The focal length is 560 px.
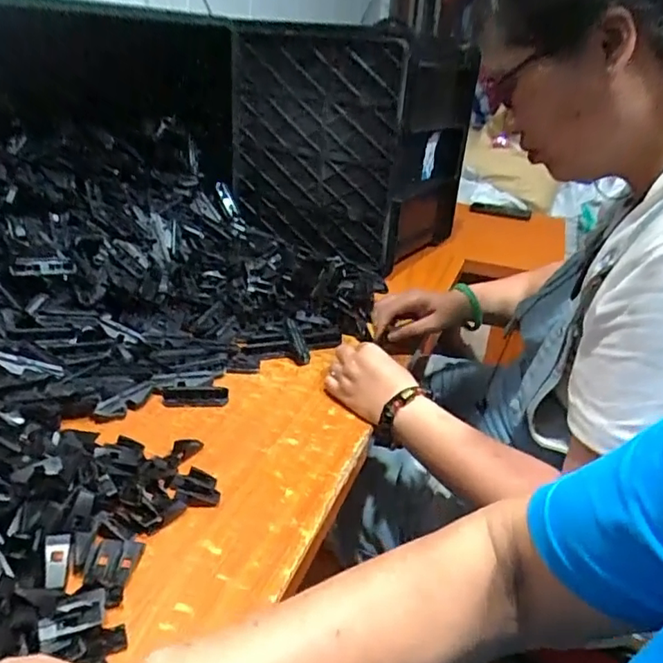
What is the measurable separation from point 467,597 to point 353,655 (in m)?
0.071

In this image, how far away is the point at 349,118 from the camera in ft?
3.187

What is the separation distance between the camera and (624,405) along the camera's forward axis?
423 millimetres

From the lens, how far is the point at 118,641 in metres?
0.386

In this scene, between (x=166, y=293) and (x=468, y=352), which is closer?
(x=166, y=293)

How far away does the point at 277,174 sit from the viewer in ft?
3.607

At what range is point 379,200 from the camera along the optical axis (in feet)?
3.390

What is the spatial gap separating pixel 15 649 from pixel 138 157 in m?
0.824

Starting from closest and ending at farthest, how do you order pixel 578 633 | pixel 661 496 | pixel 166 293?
pixel 661 496
pixel 578 633
pixel 166 293

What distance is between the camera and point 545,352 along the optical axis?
580 mm

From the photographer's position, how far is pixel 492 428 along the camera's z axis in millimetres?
706

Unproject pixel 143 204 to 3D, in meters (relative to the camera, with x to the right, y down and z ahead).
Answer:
(-0.324, -0.219, 0.964)

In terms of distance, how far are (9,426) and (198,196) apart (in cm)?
60.0

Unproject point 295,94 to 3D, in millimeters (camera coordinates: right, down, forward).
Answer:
(-66, -438, 1031)

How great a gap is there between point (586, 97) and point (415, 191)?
63.8 cm

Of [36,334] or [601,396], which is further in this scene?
[36,334]

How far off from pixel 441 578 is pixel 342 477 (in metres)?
0.244

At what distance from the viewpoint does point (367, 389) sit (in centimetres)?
64.6

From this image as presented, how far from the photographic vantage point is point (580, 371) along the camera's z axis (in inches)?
18.65

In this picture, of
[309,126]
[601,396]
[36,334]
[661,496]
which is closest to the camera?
[661,496]

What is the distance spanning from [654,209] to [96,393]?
1.911 ft

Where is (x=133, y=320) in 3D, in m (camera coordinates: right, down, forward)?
(-0.270, -0.016, 0.763)

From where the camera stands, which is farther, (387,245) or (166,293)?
(387,245)
